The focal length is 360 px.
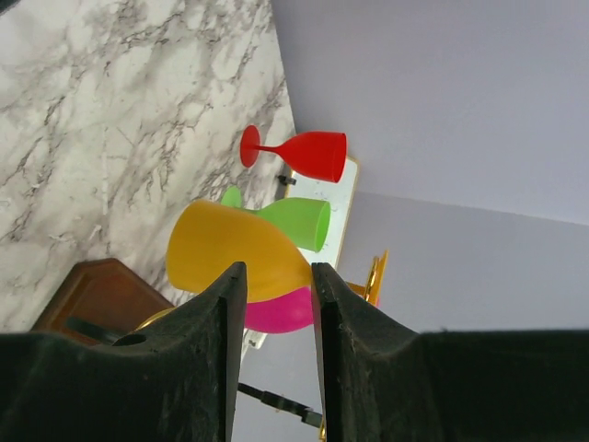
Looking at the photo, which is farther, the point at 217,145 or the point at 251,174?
the point at 251,174

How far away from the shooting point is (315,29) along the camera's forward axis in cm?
67.2

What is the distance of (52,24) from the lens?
282mm

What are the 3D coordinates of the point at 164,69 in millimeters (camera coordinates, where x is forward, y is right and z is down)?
(407, -149, -173)

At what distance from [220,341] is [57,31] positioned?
0.321m

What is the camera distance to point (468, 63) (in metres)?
0.637

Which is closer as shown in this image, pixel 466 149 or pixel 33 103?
pixel 33 103

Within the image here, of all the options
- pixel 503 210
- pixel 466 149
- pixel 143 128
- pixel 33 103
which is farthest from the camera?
pixel 503 210

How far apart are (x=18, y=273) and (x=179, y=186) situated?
8.54 inches

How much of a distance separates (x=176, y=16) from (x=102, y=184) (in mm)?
211

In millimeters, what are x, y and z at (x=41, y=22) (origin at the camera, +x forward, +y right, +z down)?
(274, -195, -153)

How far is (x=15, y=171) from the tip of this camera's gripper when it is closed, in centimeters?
25.2

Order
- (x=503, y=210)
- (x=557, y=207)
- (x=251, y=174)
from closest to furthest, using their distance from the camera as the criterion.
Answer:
(x=251, y=174) → (x=557, y=207) → (x=503, y=210)

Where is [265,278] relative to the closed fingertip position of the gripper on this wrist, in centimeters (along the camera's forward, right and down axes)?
(13.3, -1.7, 2.5)

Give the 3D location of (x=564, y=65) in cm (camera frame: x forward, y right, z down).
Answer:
(58.8, 44.1, -25.8)

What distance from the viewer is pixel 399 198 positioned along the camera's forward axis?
3.310ft

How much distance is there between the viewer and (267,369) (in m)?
0.815

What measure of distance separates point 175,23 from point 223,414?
1.434ft

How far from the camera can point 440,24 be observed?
596mm

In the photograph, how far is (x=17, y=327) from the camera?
30.1 centimetres

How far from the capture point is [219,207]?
0.311m

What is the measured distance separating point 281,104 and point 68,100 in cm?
48.4

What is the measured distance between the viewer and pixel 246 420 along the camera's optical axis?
0.761m

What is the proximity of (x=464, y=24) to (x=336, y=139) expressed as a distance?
0.289 meters

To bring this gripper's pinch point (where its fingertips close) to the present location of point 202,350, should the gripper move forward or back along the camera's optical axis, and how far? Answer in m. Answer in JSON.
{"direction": "back", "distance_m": 0.077}

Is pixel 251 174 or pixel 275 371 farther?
pixel 275 371

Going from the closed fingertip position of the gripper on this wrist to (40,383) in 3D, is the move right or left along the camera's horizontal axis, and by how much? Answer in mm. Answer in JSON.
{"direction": "left", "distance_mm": 16}
